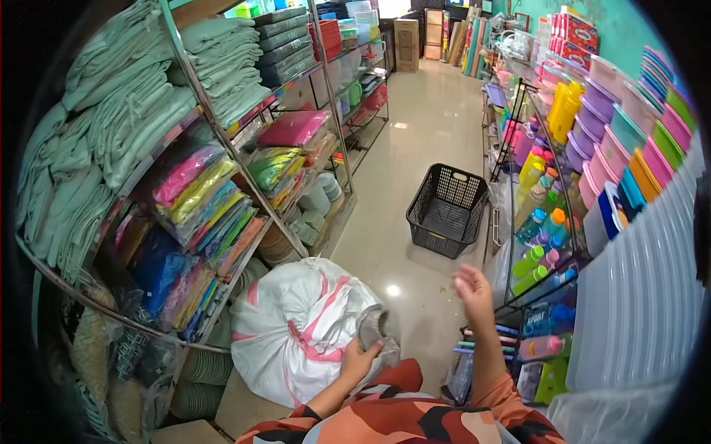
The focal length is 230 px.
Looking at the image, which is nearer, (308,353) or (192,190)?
(192,190)

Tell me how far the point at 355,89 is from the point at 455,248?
1469mm

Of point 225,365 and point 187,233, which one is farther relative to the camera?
point 225,365

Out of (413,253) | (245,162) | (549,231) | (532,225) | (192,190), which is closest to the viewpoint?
(192,190)

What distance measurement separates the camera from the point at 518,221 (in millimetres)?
840

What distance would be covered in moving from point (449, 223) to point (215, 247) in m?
1.459

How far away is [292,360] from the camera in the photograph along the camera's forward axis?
636 mm

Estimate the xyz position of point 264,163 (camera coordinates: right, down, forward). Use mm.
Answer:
(-398, -260, 819)

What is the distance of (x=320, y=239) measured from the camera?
59.12 inches

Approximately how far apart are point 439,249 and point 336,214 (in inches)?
28.79

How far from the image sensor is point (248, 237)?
77.2 cm

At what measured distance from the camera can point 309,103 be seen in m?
1.264

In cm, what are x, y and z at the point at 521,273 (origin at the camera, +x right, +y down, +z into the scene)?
(61.3, 17.5, 72.3)

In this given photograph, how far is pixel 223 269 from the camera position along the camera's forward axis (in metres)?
0.678

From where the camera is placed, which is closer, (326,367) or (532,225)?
(326,367)

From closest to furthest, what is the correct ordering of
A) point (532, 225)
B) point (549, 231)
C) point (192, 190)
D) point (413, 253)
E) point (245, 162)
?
point (192, 190) → point (549, 231) → point (532, 225) → point (245, 162) → point (413, 253)

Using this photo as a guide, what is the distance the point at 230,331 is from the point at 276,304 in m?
0.396

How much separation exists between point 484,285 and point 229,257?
0.772m

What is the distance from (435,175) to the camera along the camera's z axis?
1.556 m

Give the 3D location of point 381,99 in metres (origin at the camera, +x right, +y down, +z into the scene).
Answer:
(0.167, -1.278, 1.984)

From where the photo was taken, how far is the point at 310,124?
0.965 meters

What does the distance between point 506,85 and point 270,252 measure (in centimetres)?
201.9

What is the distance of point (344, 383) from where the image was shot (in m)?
0.361
